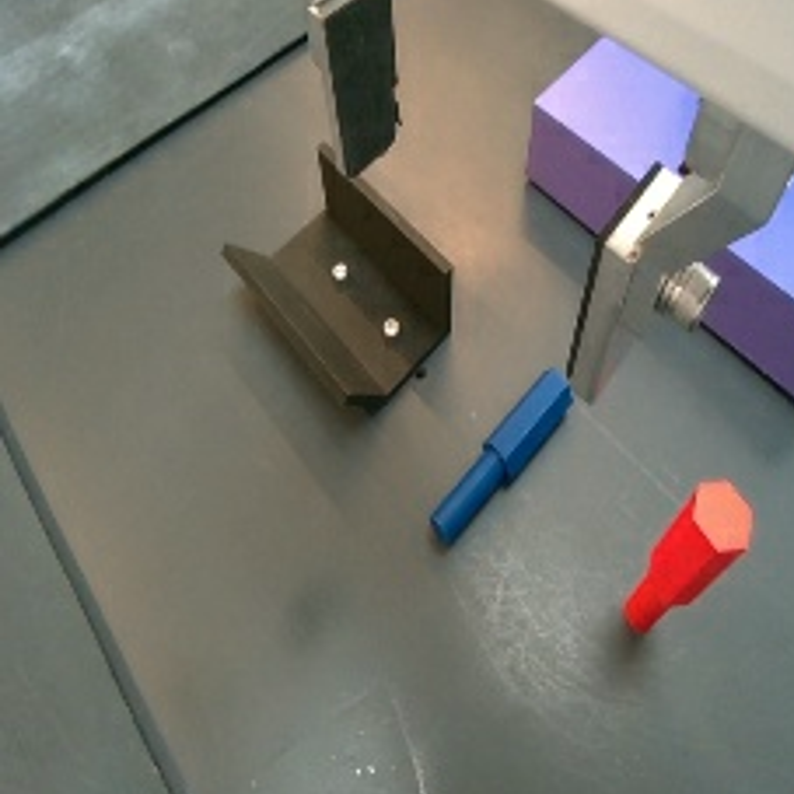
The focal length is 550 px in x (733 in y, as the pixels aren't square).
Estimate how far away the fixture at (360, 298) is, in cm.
37.1
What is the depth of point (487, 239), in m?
0.40
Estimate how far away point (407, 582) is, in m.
0.29
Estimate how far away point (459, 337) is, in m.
0.36
